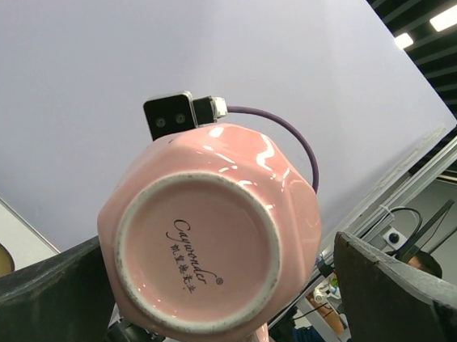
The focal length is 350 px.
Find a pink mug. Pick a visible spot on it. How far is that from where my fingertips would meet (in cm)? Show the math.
Where the fingertips would meet: at (229, 236), depth: about 14.9 cm
Pink mug: at (211, 226), depth: about 9.6 cm
Forward = object depth - fingertip depth = 9.6 - 14.9 = -5.3 cm
Right of the fingertips: about -0.3 cm
Down from the fingertips: about -0.9 cm
Distance = sqrt(forward^2 + right^2 + down^2) = sqrt((-5.3)^2 + (-0.3)^2 + (-0.9)^2) = 5.4 cm
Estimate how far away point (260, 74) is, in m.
0.831
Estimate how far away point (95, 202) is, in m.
0.824
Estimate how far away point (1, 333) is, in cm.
7.2
